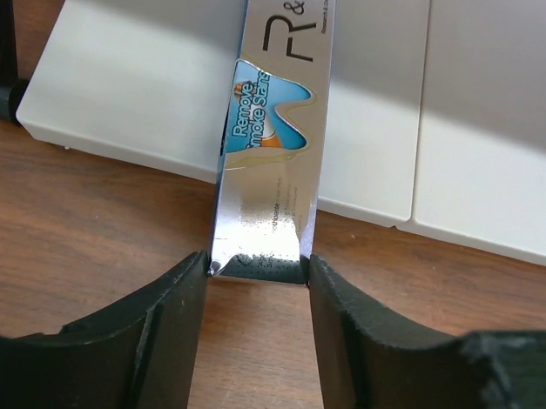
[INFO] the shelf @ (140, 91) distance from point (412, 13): 20 centimetres
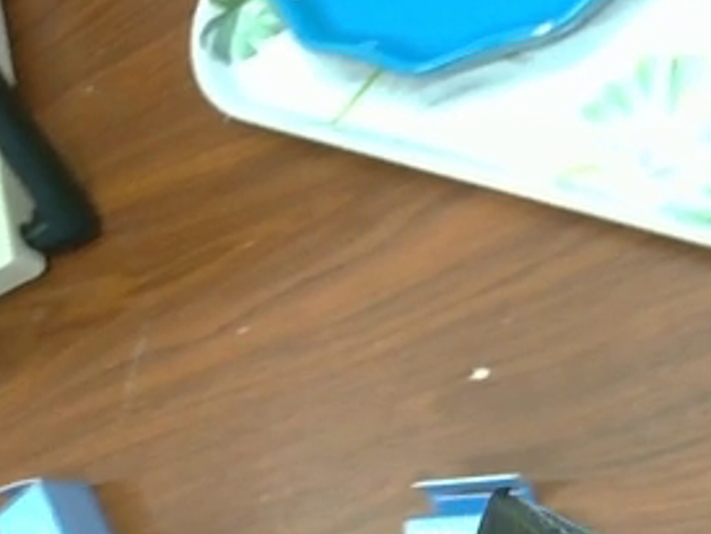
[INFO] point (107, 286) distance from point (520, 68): 20 centimetres
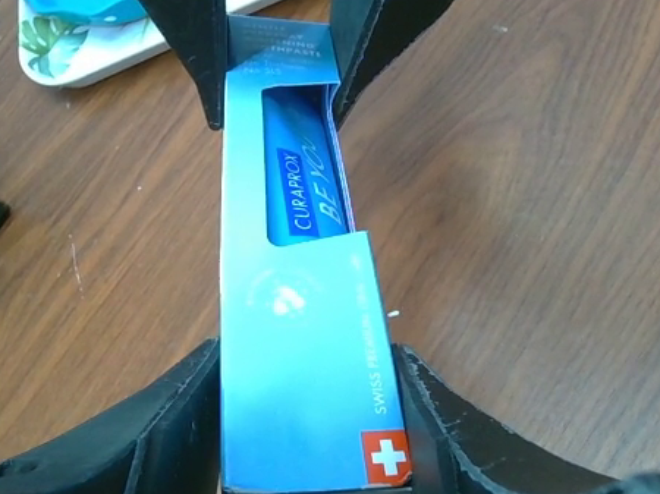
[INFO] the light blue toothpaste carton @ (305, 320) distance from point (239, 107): 7 centimetres
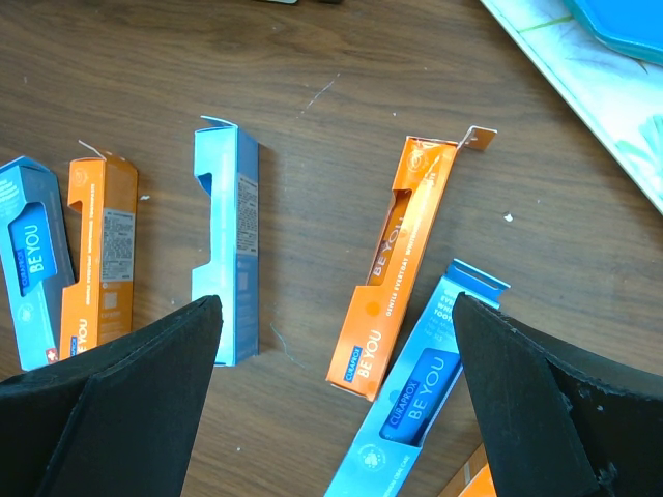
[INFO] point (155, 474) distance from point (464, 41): 30 centimetres
